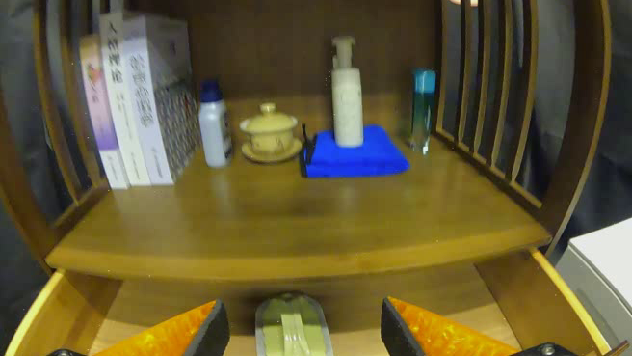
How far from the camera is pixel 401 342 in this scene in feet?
0.358

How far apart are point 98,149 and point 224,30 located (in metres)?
0.284

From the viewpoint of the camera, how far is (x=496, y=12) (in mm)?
301

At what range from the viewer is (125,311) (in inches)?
11.89

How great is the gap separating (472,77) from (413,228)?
0.907 feet

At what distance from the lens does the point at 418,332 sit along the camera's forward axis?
4.29 inches

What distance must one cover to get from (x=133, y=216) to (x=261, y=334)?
0.669 feet

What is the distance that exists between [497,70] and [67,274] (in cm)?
57.7

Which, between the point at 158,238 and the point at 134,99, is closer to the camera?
the point at 158,238

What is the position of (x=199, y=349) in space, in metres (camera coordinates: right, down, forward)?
(-0.043, 0.075, 0.097)

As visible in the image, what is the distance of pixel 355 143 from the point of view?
458mm

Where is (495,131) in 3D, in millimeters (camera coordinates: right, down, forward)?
(228, -65, 349)

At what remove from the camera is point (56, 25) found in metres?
0.217

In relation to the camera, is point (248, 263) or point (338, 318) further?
point (338, 318)

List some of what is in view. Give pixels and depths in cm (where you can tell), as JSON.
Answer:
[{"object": "white bottle", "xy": [214, 125], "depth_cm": 39.5}, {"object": "teal bottle", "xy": [422, 106], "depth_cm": 43.7}, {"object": "tabletop", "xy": [293, 222], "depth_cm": 31.0}, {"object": "lidded cup", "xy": [270, 130], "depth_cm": 40.3}, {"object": "greenish oval dish", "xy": [294, 341]}, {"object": "pump bottle", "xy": [347, 92], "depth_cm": 42.8}]

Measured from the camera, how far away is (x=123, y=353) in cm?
8.1

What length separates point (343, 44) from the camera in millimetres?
409
